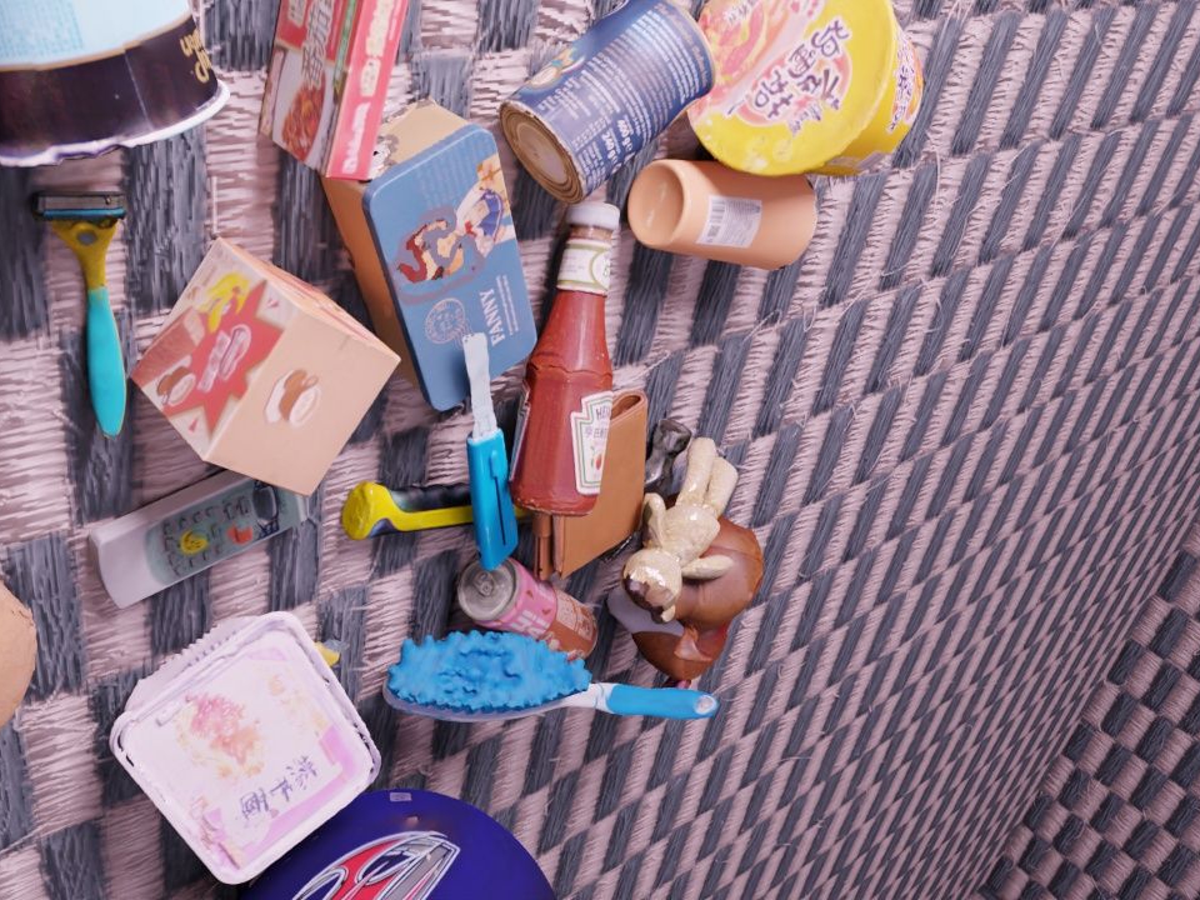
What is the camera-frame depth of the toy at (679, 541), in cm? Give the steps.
Edges: (737, 471), (631, 597)
True span parallel to the image plane ≈ 13.2 cm
Span in the image = √((737 - 631)² + (597 - 471)²) = 165 px
Focal length ≈ 1150 px
Distance = focal length × true span / span in the image = 1150 × 13.2 / 165 = 92.0 cm
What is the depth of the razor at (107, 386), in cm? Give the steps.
Edges: (106, 192), (106, 435)
True span parallel to the image plane ≈ 12.2 cm
Span in the image = 435 - 192 = 243 px
Distance = focal length × true span / span in the image = 1150 × 12.2 / 243 = 57.7 cm
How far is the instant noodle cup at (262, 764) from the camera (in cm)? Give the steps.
Edges: (151, 801), (329, 662)
True span parallel to the image plane ≈ 15.2 cm
Span in the image = √((329 - 151)² + (801 - 662)²) = 226 px
Distance = focal length × true span / span in the image = 1150 × 15.2 / 226 = 77.3 cm
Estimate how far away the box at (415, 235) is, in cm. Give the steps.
Edges: (397, 112), (494, 378)
True span parallel to the image plane ≈ 16.7 cm
Span in the image = √((494 - 397)² + (378 - 112)²) = 283 px
Distance = focal length × true span / span in the image = 1150 × 16.7 / 283 = 67.9 cm
